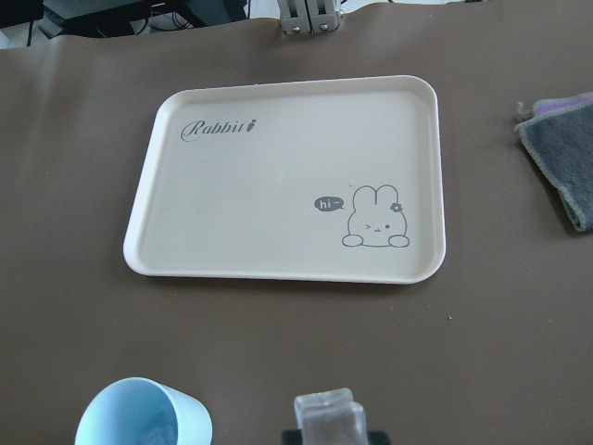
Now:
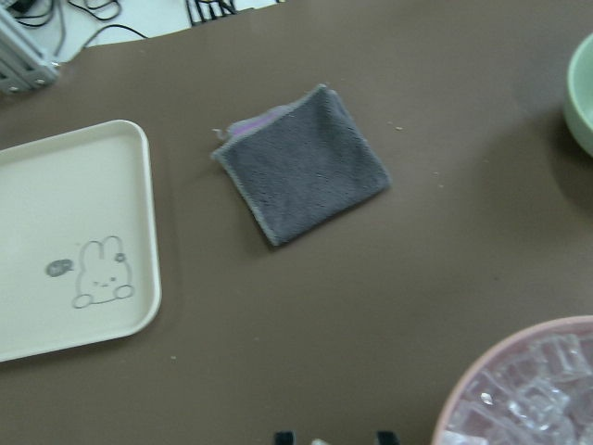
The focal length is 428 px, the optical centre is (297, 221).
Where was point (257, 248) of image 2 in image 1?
[554, 230]
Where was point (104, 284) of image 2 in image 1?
[377, 229]
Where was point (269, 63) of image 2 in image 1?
[575, 48]
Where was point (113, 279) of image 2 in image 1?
[387, 226]
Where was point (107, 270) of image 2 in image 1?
[380, 216]
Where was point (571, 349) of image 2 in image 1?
out of view
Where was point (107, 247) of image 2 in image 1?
[382, 195]
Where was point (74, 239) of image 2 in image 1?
[347, 180]
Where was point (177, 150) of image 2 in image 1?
[464, 116]
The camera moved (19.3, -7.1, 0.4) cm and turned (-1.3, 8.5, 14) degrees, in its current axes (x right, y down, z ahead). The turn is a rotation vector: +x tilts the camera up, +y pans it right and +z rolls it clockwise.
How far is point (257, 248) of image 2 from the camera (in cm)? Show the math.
Same point in image 1: (554, 230)
Lens distortion: small
With the camera's turn undone = (554, 230) rotated by (1.3, -8.5, -14) degrees = (469, 169)
Disparity in x = 469 - 257 = 212 px
Pixels from centre = 469 - 297 = 172 px
Depth = (focal length × move right - pixels from centre × move ahead) / disparity = (428 × 19.3 - 172 × 0.4) / 212 = (8260.4 - 68.8) / 212 = 8191.6 / 212 = 38.6 cm
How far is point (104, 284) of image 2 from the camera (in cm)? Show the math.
Same point in image 1: (377, 229)
Lens distortion: small
With the camera's turn undone = (377, 229) rotated by (1.3, -8.5, -14) degrees = (312, 208)
Disparity in x = 312 - 104 = 208 px
Pixels from centre = 312 - 297 = 15 px
Depth = (focal length × move right - pixels from centre × move ahead) / disparity = (428 × 19.3 - 15 × 0.4) / 208 = (8260.4 - 6) / 208 = 8254.4 / 208 = 39.7 cm
